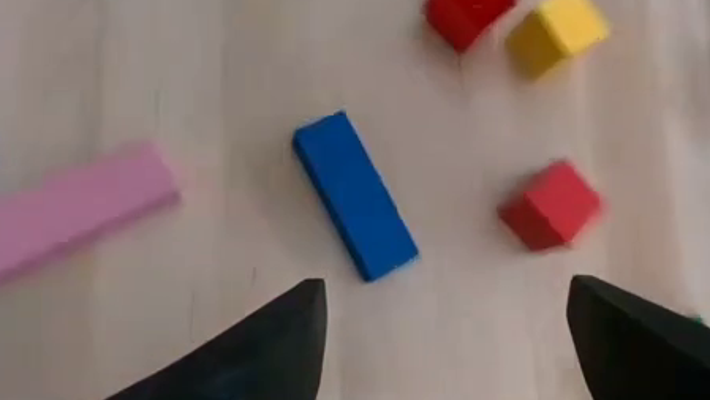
Input: Please compute the straight-line distance between the yellow cube at (558, 29) and the pink bar at (57, 211). (in cm)
Output: About 22.8 cm apart.
Input: Would the point at (519, 119) be farther from the viewpoint than the point at (268, 353)? (yes/no)
Output: yes
Input: Need depth of the yellow cube at (558, 29) from the camera. (in cm)
Output: 24.2 cm.
